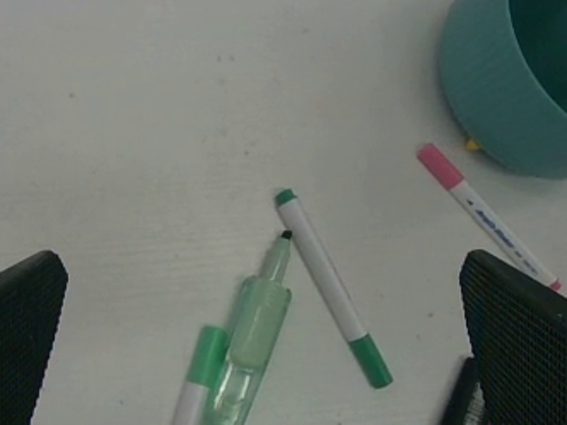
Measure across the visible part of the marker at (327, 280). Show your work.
True size: about 12.3 cm
Edges: (281, 191), (383, 386)
Size in pixels = sqrt((383 - 281)^2 + (386 - 191)^2) = 220 px
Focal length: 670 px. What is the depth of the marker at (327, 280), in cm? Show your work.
Depth = focal length * true size / size in pixels = 670 * 12.3 / 220 = 37.5 cm
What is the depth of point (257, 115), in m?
0.393
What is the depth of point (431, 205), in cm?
41.2
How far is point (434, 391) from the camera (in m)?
0.385
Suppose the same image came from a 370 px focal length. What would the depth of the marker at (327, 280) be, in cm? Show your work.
Depth = focal length * true size / size in pixels = 370 * 12.3 / 220 = 20.7 cm
